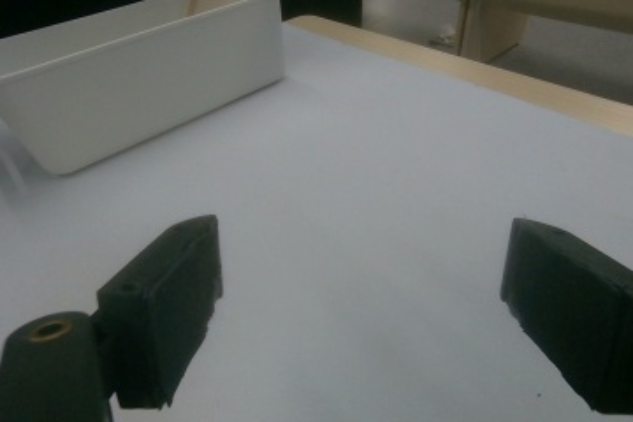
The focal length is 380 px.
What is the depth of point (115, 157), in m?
0.356
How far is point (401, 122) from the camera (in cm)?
36.3
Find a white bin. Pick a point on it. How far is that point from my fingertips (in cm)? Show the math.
Where the fingertips would meet: at (356, 233), depth ≈ 11.2 cm
White bin: at (90, 83), depth ≈ 31.0 cm
Forward = object depth - fingertip depth = 31.0 - 11.2 = 19.8 cm
Right of the fingertips ≈ -20.2 cm
Down from the fingertips ≈ -11.1 cm
Straight-line distance = √(forward² + right² + down²) = √(19.8² + (-20.2)² + (-11.1)²) = 30.4 cm
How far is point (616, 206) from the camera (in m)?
0.266
